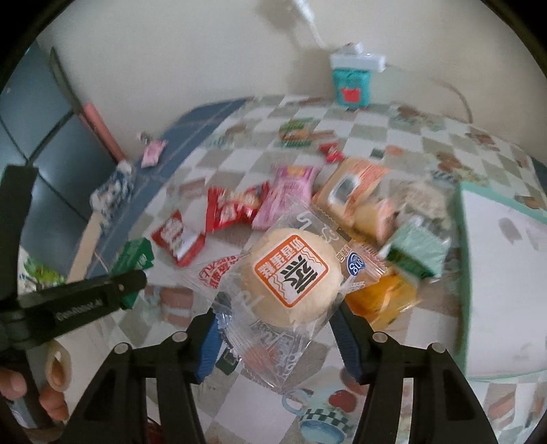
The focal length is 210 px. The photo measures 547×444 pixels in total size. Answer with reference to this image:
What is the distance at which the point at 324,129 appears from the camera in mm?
341

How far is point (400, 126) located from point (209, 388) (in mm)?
496

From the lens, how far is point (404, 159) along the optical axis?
262mm

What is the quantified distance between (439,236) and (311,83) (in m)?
0.479

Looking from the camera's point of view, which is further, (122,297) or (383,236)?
(383,236)

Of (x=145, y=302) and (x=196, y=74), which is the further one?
(x=196, y=74)

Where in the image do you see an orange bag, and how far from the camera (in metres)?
(383, 294), 0.147 metres

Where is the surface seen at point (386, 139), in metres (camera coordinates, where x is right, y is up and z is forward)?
(0.186, 0.173, 0.294)

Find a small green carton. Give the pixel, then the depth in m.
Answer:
(415, 253), 0.167 m

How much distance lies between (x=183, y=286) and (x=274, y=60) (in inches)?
21.99

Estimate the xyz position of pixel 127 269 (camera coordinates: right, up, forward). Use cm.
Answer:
(-13.7, -2.6, 15.5)

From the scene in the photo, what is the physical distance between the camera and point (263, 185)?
0.275 meters

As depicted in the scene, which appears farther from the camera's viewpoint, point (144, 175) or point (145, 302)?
point (144, 175)

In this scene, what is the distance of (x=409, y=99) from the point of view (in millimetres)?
337

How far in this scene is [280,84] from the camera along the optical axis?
1.495ft

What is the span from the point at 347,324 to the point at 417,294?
0.454 ft

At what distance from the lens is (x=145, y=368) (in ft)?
0.194

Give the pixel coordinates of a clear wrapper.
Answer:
[291,270]

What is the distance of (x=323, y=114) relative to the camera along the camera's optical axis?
1.227 feet

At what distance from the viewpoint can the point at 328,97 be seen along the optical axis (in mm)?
422
